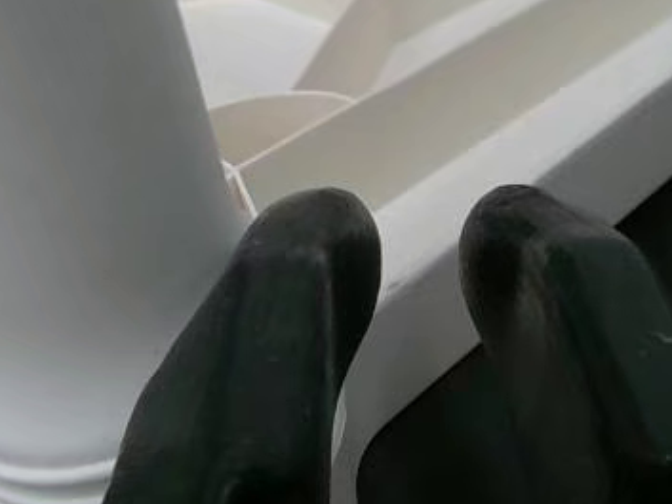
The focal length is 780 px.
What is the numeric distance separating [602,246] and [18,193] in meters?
0.06

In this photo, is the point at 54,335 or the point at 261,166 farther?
the point at 261,166

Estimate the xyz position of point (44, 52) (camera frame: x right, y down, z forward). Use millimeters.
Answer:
(-25, -17, 66)

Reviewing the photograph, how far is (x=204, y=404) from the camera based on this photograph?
63mm

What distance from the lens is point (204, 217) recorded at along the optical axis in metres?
0.09

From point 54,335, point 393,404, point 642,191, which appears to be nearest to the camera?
point 54,335

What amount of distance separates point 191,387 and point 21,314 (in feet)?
0.10

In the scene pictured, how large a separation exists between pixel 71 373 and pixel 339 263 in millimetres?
35

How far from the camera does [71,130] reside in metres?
0.07

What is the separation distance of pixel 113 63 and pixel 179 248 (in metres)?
0.02

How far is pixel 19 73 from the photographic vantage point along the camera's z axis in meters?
0.07

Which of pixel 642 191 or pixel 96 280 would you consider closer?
pixel 96 280

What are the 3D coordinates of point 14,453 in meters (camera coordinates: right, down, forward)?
(-0.039, 0.024, 0.099)

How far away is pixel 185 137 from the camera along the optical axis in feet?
0.27

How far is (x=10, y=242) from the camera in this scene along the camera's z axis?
0.08m

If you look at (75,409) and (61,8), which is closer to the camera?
(61,8)

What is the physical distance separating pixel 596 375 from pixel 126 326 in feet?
0.16

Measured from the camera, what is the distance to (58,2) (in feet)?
0.21

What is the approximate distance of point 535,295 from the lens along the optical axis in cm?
7.3

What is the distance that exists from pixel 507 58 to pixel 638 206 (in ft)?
0.17

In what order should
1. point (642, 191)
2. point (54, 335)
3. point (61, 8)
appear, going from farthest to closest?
1. point (642, 191)
2. point (54, 335)
3. point (61, 8)

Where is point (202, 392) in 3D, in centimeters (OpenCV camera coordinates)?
(-1.1, 1.1, 6.3)

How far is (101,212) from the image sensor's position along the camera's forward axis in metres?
0.08
